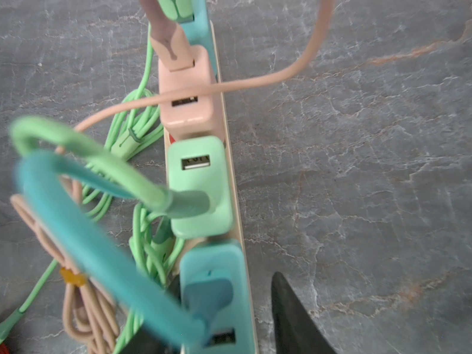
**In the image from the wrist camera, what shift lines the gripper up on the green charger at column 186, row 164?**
left: 1.6 centimetres and up: 5.5 centimetres

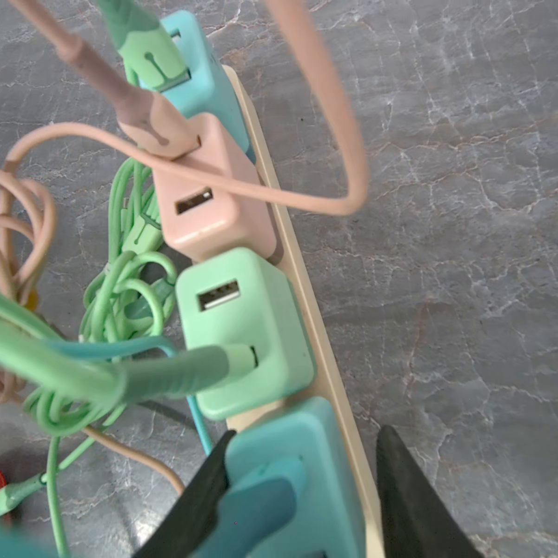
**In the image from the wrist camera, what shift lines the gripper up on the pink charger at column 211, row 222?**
left: 3.1 centimetres and up: 5.6 centimetres

